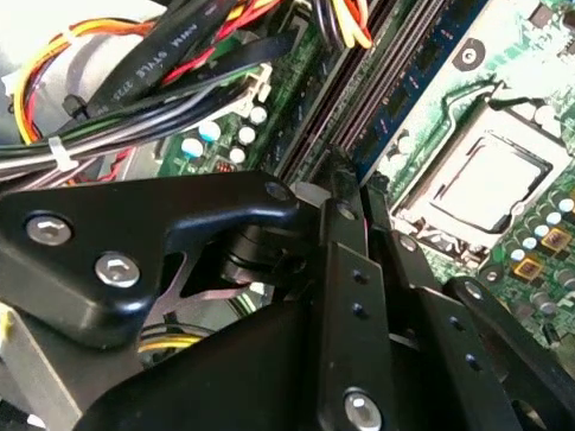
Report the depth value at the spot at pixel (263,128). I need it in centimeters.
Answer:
Depth: 16.9 centimeters.
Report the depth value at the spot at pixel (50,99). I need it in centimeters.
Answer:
Depth: 19.0 centimeters.
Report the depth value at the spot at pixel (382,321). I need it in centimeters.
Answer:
Depth: 8.3 centimeters.
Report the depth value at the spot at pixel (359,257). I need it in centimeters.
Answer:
Depth: 10.1 centimeters.
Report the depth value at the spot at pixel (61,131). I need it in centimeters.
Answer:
Depth: 11.4 centimeters.
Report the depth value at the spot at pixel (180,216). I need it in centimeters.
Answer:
Depth: 9.0 centimeters.
